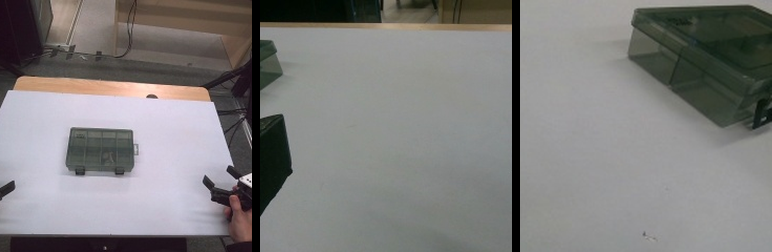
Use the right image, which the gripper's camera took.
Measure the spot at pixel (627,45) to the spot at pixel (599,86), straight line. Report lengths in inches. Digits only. 4.0
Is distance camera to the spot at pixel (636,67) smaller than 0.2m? No
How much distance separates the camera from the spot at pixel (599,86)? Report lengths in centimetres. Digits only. 25.7
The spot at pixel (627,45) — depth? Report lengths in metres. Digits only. 0.340
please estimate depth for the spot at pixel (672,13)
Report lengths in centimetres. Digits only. 31.8
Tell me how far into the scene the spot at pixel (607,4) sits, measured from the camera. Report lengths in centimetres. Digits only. 43.6
